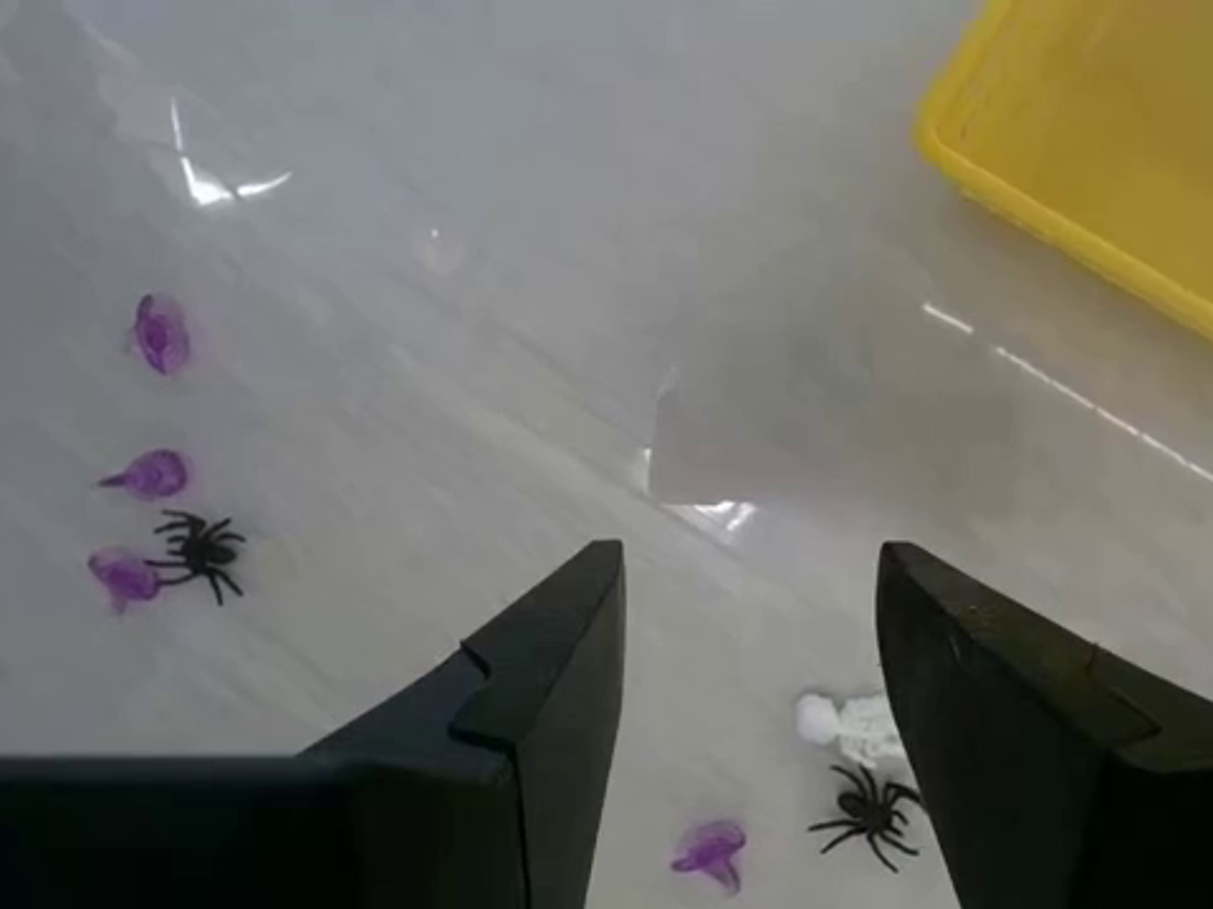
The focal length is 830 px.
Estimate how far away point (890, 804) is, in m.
0.24
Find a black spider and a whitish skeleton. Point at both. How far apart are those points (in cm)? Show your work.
Black spider: pixel (200, 541), depth: about 26.1 cm
Whitish skeleton: pixel (850, 728), depth: about 23.3 cm
Offset in the image plane: about 20.7 cm
Depth offset = 26.1 - 23.3 = 2.8 cm
Distance = sqrt(offset in the image plane^2 + depth offset^2) = sqrt(20.7^2 + 2.8^2) = 20.9 cm
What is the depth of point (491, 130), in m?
0.23
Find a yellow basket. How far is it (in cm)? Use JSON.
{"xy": [1204, 178], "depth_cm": 20.7}
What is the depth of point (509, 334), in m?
0.24
